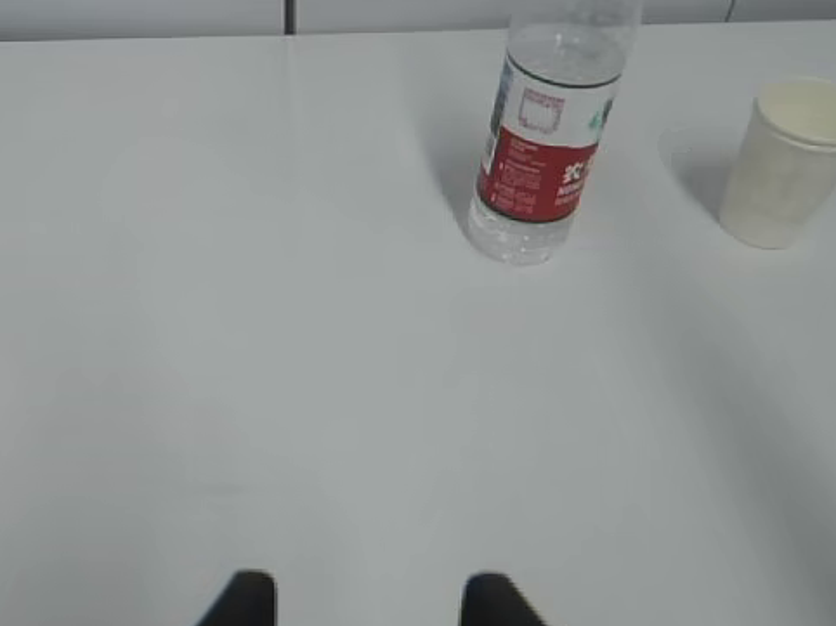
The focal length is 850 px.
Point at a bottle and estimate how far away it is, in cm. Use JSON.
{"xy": [542, 146], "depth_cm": 44.2}
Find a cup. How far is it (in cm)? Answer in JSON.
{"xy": [802, 160], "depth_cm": 47.6}
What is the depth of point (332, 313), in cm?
46.8
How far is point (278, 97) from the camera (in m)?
0.61
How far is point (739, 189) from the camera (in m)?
0.52
